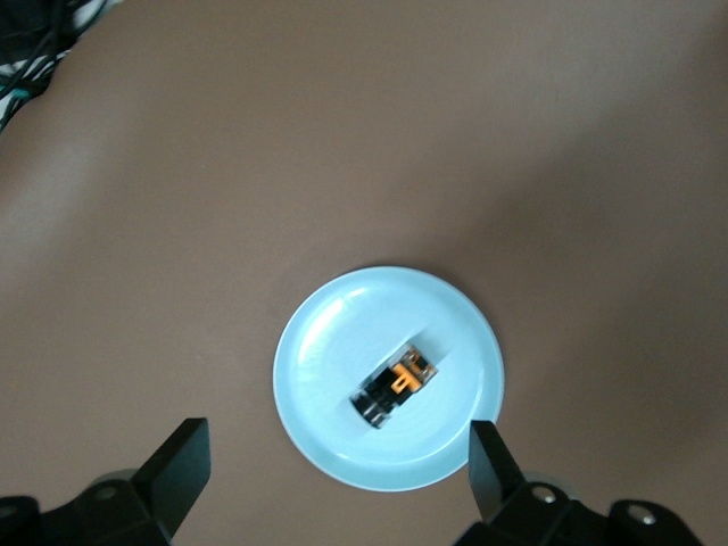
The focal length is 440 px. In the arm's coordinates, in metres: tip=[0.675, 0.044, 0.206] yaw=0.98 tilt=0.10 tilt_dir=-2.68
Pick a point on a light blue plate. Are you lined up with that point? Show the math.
Light blue plate: at (355, 321)
Going straight down, the gripper lands at: (376, 343)
Error right in the image ≈ -0.017 m
Error up in the image ≈ 0.019 m
Image right, in the arm's axes = (cos(yaw), sin(yaw)) = (cos(0.98), sin(0.98)) = (0.557, 0.830)
Image up, in the arm's axes = (-sin(yaw), cos(yaw)) = (-0.830, 0.557)
Move = error right · image right + error up · image up = -0.017 · (0.557, 0.830) + 0.019 · (-0.830, 0.557) = (-0.025, -0.004) m
Target = tip + move = (0.675, 0.044) + (-0.025, -0.004) = (0.650, 0.040) m
Distance to move = √((-0.025)² + (-0.004)²) = 0.025 m
Lined up (within 0.02 m)? 0.025 ≥ 0.02, so no
